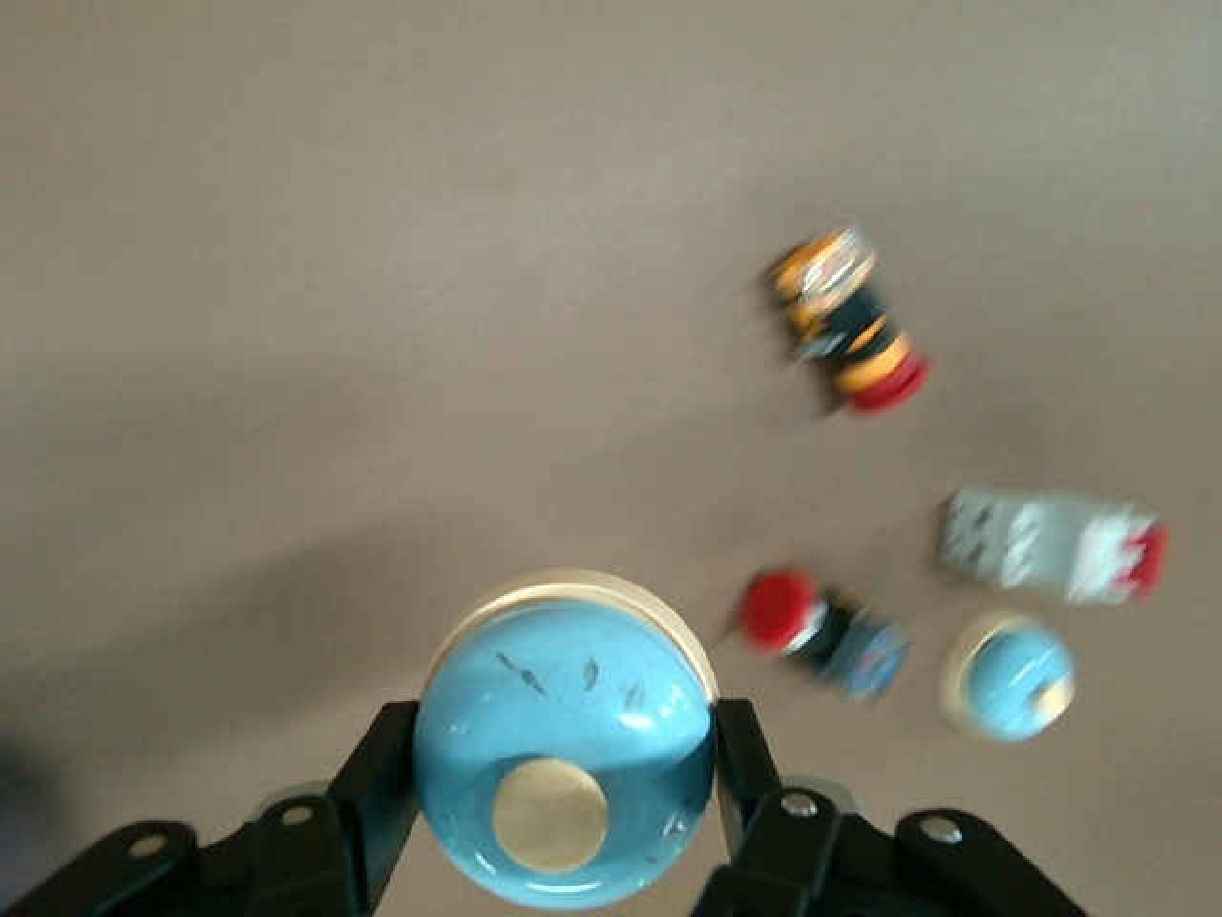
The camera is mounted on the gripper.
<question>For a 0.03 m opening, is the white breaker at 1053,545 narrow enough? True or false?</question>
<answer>false</answer>
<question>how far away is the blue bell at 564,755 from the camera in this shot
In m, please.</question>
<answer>0.124 m</answer>
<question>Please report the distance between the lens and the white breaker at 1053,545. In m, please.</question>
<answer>0.345 m</answer>
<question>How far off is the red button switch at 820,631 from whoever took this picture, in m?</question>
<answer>0.337 m</answer>
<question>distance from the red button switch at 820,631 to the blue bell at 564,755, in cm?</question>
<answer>23.7 cm</answer>
